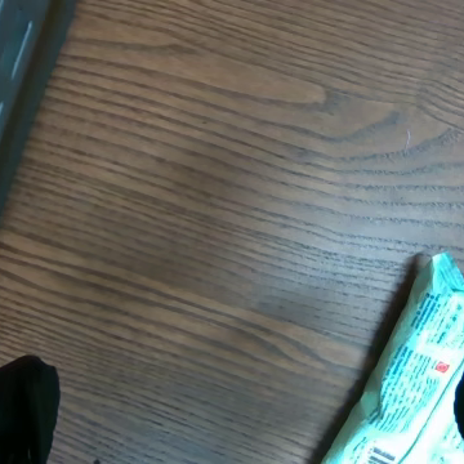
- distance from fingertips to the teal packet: 5.0 inches.
